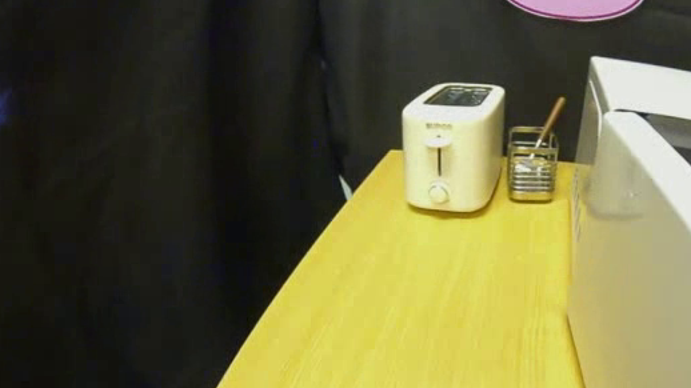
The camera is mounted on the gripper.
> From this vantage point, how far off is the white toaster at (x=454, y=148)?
55.1 centimeters
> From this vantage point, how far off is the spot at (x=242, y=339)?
73.3 centimeters
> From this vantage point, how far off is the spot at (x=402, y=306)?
44.4 centimeters
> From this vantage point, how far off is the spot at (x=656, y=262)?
16.6 centimeters
